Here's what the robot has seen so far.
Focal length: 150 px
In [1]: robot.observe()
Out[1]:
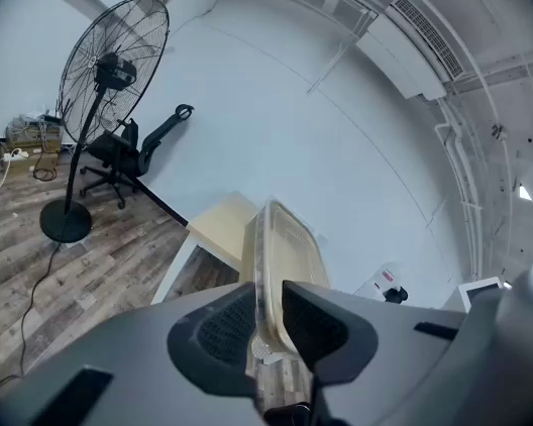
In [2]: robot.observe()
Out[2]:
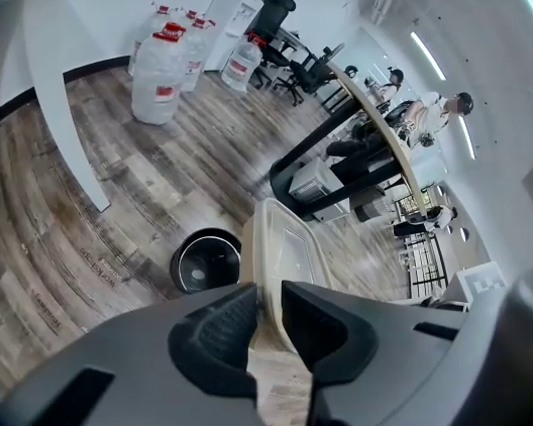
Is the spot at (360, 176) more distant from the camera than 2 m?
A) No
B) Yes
A) No

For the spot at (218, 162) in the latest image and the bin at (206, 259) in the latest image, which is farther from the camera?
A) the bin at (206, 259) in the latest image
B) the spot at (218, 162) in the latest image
B) the spot at (218, 162) in the latest image

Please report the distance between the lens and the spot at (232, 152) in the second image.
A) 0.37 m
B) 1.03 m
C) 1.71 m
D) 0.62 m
B) 1.03 m

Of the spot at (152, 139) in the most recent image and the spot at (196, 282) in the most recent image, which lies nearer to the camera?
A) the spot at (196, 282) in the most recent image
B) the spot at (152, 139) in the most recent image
A) the spot at (196, 282) in the most recent image

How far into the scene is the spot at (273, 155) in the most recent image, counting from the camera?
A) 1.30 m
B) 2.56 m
A) 1.30 m

